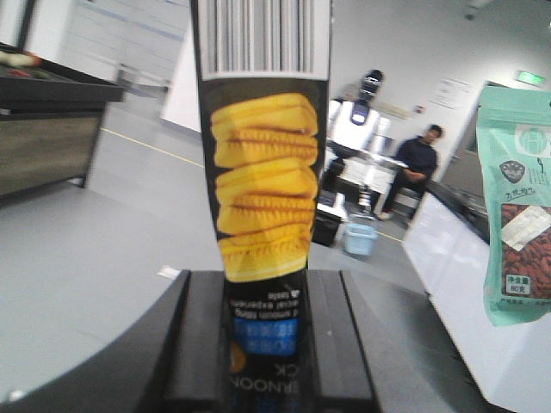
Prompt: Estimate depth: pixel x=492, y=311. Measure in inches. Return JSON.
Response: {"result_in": 12.4}

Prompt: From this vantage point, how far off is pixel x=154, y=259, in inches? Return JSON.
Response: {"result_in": 90.6}

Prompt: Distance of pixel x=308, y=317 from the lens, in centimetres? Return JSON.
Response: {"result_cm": 8.7}

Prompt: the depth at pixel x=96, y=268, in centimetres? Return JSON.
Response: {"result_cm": 204.3}

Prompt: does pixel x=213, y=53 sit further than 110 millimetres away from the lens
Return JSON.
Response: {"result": false}

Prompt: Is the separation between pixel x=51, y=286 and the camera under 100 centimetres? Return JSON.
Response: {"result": false}

